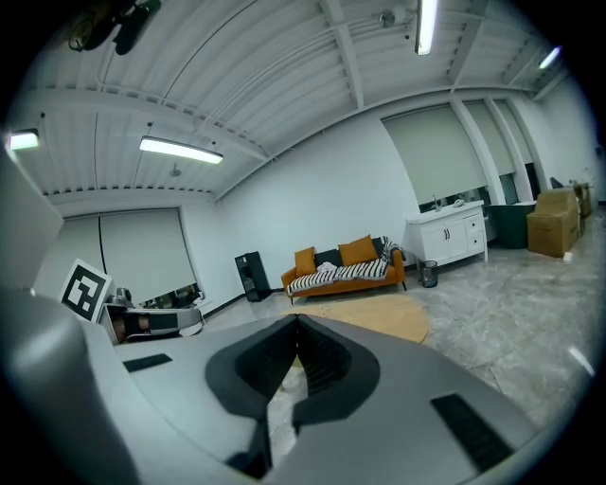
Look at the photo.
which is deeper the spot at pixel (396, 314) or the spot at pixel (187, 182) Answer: spot at pixel (187, 182)
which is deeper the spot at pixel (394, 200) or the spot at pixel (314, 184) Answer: spot at pixel (314, 184)
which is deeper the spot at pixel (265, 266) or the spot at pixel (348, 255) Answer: spot at pixel (265, 266)
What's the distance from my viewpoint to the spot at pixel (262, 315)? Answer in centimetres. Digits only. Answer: 217
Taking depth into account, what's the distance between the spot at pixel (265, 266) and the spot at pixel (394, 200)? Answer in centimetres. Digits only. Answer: 275
